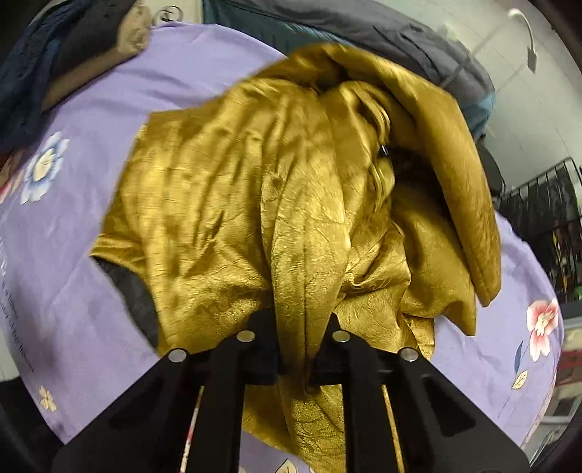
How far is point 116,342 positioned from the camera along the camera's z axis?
0.521 feet

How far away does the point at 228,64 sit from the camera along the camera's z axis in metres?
0.27

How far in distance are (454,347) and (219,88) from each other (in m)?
0.47

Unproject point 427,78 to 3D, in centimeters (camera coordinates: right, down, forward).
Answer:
(39.4, -45.3, 43.2)

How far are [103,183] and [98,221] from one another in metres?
0.05

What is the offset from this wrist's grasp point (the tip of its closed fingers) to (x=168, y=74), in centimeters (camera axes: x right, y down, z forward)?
(-19.8, -29.8, 12.3)

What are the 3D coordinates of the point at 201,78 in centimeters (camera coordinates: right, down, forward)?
(-13.5, -24.0, 25.8)

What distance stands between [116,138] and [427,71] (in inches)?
28.68

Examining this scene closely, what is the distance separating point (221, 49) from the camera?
11.21 inches

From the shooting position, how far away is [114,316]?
16.5cm

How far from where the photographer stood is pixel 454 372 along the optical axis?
19.5cm

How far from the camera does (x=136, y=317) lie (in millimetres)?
170

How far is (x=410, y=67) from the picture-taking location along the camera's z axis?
0.44m

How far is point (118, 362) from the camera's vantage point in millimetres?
152

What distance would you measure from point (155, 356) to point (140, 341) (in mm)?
21

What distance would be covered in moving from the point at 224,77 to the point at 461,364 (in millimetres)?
533

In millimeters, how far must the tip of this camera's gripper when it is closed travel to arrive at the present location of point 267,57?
371

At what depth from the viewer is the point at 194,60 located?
270 millimetres

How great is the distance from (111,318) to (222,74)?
356mm

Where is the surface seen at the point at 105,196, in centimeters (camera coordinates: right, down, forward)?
(-21.8, -4.6, 19.5)
